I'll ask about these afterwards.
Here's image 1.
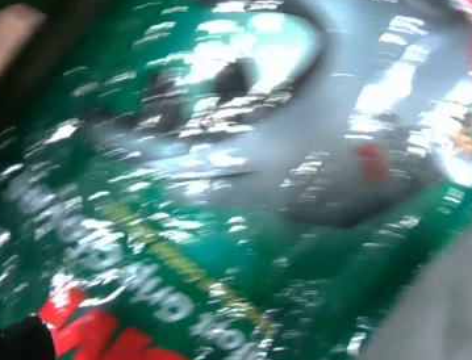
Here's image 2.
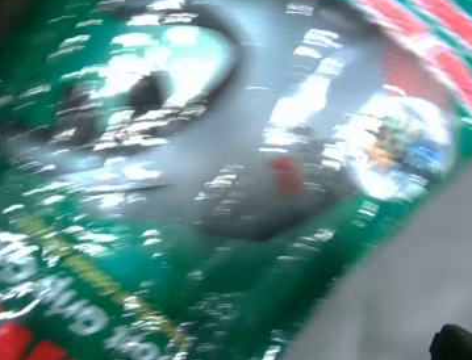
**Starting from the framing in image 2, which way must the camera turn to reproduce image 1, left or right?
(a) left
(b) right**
(a)

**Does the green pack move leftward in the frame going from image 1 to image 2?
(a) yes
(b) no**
(a)

